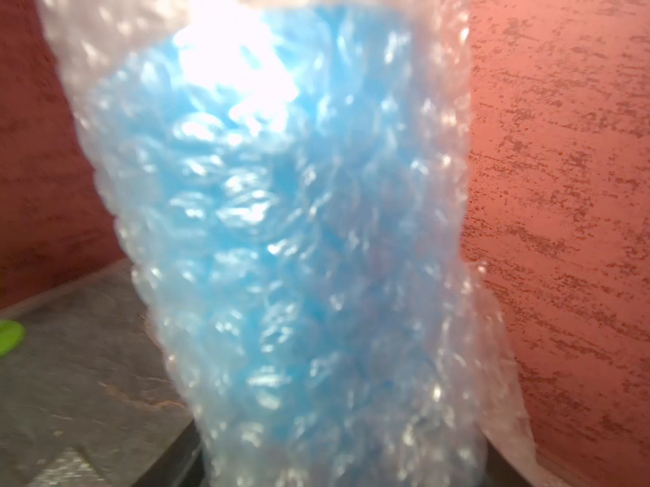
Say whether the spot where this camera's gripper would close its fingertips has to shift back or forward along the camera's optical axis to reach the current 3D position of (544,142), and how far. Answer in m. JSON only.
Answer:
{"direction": "forward", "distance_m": 0.226}

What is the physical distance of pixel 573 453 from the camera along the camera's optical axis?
1.466 ft

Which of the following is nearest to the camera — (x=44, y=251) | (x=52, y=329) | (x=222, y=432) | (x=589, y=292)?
(x=222, y=432)

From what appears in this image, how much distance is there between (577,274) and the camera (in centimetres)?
35.4

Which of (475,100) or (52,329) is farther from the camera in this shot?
(52,329)

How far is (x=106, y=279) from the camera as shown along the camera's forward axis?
586 mm

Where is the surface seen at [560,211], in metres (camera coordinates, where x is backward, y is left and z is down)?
(-0.339, -0.293, -0.038)

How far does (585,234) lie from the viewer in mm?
335

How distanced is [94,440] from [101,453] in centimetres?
2.2

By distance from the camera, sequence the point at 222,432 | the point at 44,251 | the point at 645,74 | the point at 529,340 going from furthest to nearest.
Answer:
the point at 44,251
the point at 529,340
the point at 645,74
the point at 222,432

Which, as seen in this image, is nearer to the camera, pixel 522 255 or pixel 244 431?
pixel 244 431

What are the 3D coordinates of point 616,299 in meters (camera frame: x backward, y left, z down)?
(-0.344, -0.368, 0.066)

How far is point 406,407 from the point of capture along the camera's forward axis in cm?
10.1

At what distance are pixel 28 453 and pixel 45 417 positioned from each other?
0.041 metres

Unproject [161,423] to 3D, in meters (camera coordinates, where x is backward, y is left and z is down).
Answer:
(-0.395, 0.233, 0.240)

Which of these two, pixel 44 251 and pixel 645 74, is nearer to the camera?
pixel 645 74

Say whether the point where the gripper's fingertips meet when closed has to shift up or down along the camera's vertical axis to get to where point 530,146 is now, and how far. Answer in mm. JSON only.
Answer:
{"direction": "up", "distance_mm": 160}

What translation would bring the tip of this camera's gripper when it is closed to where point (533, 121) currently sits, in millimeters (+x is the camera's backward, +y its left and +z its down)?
(-225, -246, -184)

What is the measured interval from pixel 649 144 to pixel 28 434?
79.7cm

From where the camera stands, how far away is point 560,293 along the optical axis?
372 mm

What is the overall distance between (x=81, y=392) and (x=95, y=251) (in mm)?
325

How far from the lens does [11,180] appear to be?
457 millimetres

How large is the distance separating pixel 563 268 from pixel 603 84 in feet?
0.665

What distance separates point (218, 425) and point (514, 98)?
0.411 meters

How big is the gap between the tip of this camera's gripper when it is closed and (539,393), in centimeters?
51.5

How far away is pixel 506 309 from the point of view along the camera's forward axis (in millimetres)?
415

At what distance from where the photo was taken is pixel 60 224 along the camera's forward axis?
542 millimetres
